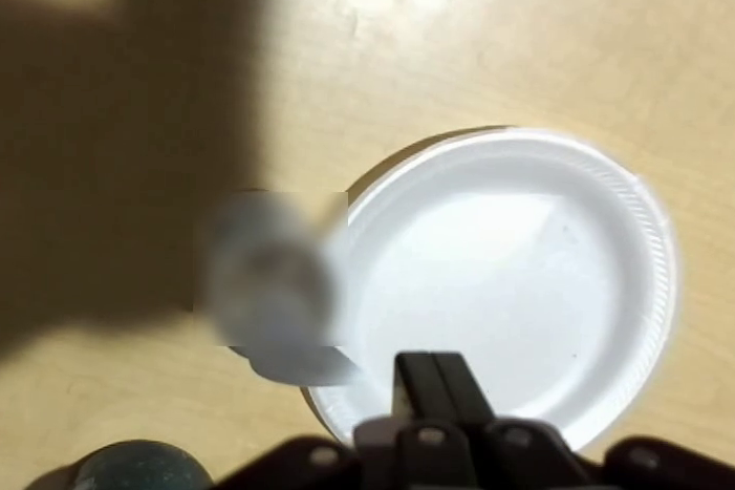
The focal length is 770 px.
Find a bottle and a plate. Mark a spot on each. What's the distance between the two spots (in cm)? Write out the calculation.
Bottle: pixel (271, 279), depth ≈ 31.9 cm
Plate: pixel (501, 285), depth ≈ 44.4 cm
Offset in the image plane ≈ 13.1 cm
Depth offset = 44.4 − 31.9 = 12.5 cm
Distance = √(offset in the image plane² + depth offset²) = √(13.1² + 12.5²) = 18.1 cm
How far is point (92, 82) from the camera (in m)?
0.379
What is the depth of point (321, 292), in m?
0.323
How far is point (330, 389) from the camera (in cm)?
43.5
